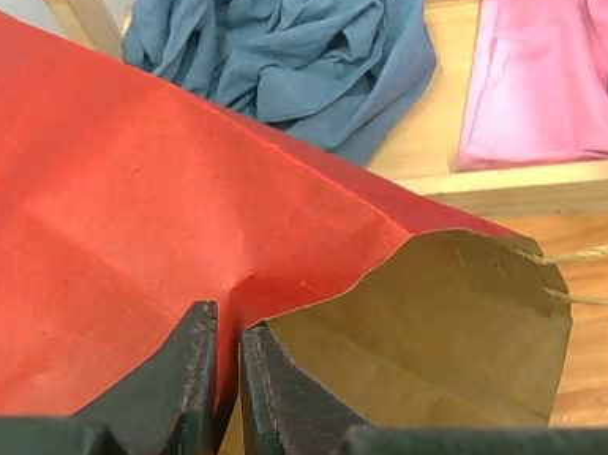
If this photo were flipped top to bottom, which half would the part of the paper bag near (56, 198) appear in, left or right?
left
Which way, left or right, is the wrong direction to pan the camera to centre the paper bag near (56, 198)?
right
